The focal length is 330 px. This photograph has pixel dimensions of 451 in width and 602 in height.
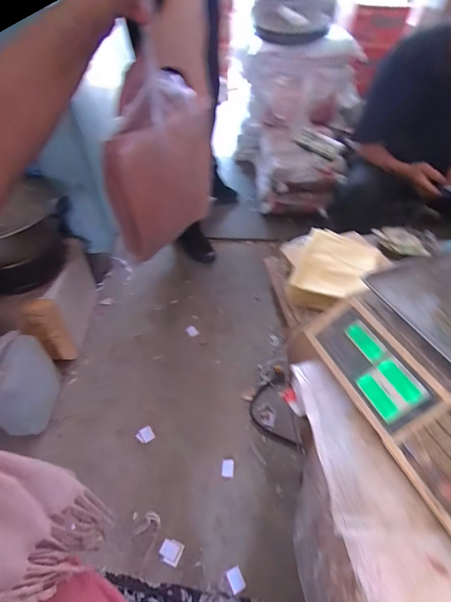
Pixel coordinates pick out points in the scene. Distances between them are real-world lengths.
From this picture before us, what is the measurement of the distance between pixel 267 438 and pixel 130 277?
2.756 ft

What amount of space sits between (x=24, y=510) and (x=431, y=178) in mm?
1143

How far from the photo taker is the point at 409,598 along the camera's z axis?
32.0 centimetres

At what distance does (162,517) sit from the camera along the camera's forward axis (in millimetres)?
806

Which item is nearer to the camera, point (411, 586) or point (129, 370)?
point (411, 586)

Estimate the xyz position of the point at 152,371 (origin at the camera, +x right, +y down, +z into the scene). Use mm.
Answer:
(-241, 232, 1081)

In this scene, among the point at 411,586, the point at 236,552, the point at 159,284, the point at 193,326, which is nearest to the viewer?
the point at 411,586

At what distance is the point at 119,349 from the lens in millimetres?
1139

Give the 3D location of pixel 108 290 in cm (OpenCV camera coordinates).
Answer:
(-48.5, -4.5, 136.5)

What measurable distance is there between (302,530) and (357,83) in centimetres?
213.6

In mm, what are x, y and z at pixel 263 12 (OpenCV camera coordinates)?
(221, -1695, 1930)

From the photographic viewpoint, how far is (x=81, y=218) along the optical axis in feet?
3.388

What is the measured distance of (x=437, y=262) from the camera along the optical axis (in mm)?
525

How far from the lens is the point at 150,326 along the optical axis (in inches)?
47.44

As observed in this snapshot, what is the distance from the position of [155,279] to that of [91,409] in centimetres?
59.7

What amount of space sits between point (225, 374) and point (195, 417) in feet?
0.544

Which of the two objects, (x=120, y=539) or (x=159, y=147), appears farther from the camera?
(x=120, y=539)

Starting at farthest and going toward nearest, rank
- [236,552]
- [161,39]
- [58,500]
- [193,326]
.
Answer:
1. [193,326]
2. [236,552]
3. [161,39]
4. [58,500]

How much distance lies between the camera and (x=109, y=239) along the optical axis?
3.585ft

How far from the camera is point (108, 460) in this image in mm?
884

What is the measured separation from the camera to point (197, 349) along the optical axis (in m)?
1.132

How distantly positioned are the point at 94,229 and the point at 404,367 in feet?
3.172
